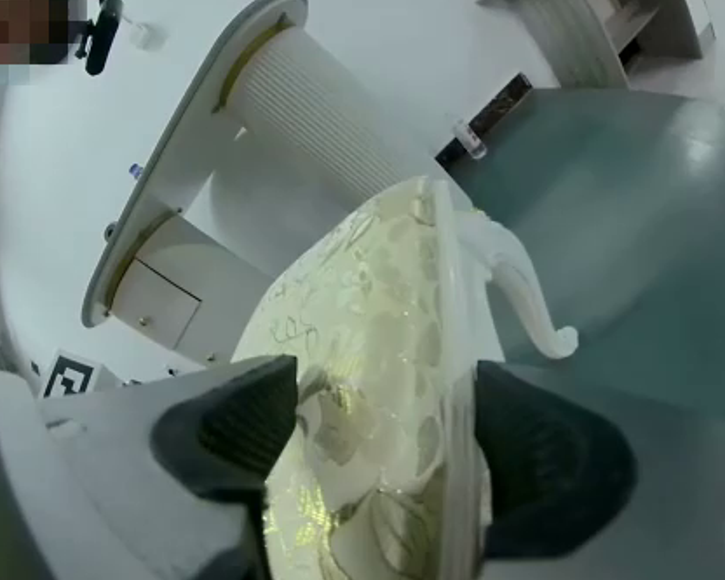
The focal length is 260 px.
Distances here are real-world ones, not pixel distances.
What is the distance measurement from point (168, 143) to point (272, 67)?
0.273 metres

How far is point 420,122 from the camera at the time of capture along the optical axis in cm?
88.0

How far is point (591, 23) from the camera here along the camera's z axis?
0.354m

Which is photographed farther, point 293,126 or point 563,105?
point 563,105

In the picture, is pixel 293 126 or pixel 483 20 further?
pixel 483 20

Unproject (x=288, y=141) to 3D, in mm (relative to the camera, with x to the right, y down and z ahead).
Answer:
(-173, -324, 518)

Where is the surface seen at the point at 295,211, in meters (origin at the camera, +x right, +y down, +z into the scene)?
(-0.295, -0.330, 1.088)

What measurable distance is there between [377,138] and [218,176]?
786 mm

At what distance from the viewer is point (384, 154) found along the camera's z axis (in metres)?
0.540

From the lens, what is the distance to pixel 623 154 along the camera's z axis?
401 millimetres

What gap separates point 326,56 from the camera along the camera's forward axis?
43.6 cm

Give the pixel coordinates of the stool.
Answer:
[361,309]

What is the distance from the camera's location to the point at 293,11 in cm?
35.5

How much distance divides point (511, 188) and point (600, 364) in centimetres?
54.7

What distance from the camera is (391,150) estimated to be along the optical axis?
54.2 centimetres

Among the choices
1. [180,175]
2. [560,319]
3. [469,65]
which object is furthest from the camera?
[469,65]

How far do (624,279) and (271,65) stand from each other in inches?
31.33

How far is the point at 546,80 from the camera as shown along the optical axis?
0.752 m
